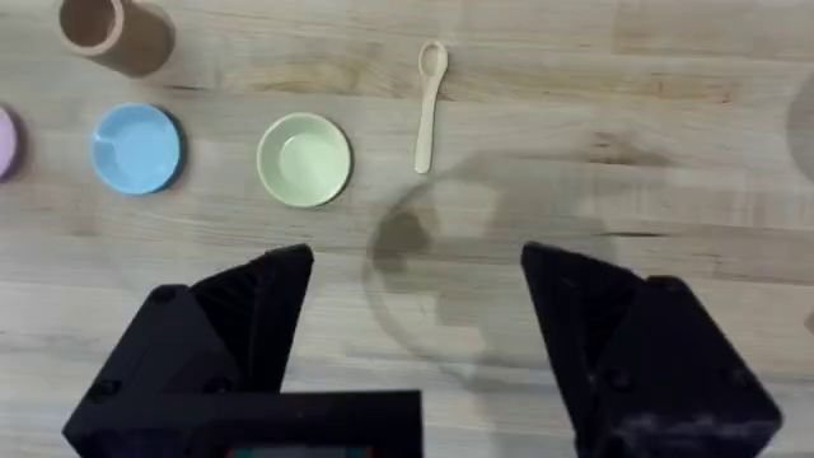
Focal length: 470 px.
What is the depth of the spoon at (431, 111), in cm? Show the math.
Actual size ≈ 10.8 cm
Edges: (429, 171), (434, 41)
Apparent size = √((434 - 429)² + (171 - 41)²) = 130 px
Depth = focal length × actual size / apparent size = 470 × 10.8 / 130 = 39.0 cm
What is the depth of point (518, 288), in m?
0.397
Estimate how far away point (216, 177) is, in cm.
40.7
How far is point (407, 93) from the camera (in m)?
0.394
